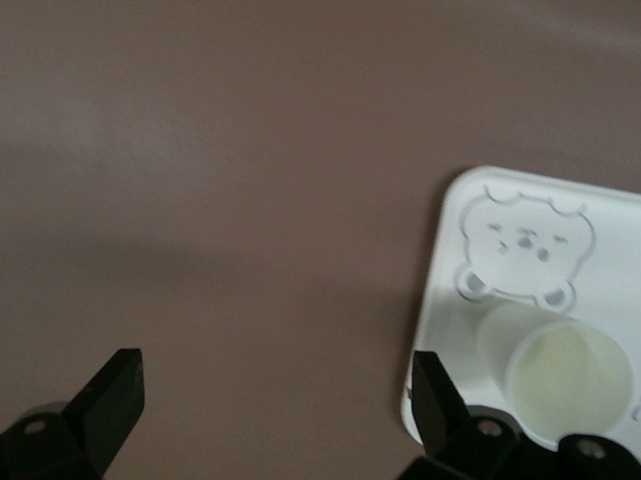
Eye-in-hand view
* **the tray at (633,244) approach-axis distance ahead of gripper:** 18.6 cm
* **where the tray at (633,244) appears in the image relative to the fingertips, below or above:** above
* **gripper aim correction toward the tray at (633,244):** right: 26.1 cm / up: 1.3 cm
